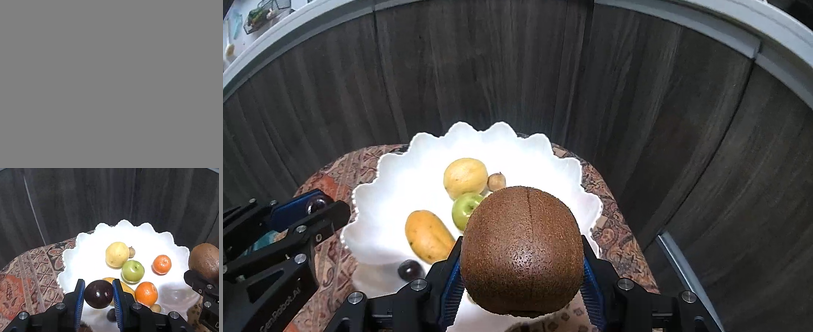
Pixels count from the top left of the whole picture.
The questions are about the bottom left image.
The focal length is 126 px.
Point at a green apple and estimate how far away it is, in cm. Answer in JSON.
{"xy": [133, 271], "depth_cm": 23.7}
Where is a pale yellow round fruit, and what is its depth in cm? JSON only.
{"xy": [117, 254], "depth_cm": 26.0}
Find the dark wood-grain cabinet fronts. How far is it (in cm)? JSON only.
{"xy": [79, 194], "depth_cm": 41.6}
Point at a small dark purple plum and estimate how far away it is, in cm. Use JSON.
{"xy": [99, 294], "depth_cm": 10.1}
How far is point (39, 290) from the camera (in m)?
0.255
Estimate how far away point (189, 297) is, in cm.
17.8
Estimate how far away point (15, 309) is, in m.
0.216
